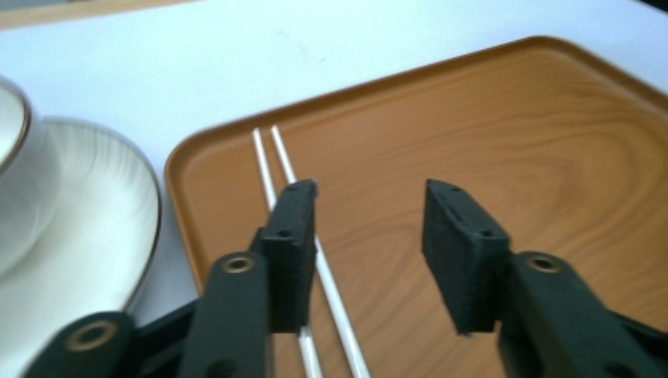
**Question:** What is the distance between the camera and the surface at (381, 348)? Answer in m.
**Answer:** 0.159 m

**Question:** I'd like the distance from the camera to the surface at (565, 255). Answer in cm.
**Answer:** 19.3 cm

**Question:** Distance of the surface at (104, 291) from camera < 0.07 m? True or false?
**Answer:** false

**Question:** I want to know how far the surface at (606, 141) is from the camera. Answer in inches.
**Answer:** 10.1 in

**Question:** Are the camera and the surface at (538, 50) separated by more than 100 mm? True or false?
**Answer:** true

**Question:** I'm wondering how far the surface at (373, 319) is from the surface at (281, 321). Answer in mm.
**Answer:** 102 mm

